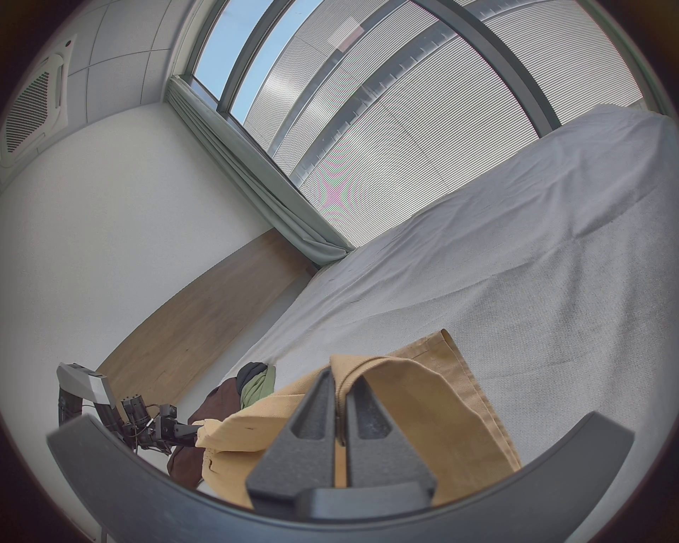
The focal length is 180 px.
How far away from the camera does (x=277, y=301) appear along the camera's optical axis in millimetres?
1102

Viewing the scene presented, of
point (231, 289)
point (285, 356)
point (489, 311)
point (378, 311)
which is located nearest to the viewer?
point (489, 311)

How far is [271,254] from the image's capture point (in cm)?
120.5

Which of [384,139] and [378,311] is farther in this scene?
[384,139]

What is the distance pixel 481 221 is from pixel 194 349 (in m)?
1.203

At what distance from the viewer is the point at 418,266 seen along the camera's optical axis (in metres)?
0.405

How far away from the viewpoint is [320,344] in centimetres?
42.0

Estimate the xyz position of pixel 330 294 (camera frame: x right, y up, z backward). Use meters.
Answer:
(-0.033, -0.087, -0.706)

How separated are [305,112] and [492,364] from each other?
132.4cm

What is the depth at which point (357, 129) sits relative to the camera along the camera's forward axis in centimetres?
83.0

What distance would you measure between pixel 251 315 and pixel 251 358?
0.327m

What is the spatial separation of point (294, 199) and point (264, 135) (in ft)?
1.845

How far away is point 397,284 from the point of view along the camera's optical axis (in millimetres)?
409

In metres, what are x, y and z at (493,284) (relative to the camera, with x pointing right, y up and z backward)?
(0.210, -0.017, -0.203)

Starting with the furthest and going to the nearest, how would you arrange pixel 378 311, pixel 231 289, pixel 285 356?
pixel 231 289 > pixel 285 356 > pixel 378 311

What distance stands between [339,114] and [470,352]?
1.171 m

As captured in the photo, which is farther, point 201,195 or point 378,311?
point 201,195

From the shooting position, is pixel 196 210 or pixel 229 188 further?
pixel 229 188

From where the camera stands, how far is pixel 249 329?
0.931 metres

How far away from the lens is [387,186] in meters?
0.937

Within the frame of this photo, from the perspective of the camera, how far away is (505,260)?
214 mm

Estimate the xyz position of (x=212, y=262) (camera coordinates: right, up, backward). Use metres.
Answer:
(-0.753, 0.060, -0.965)

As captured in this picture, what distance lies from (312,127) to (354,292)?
3.313 feet
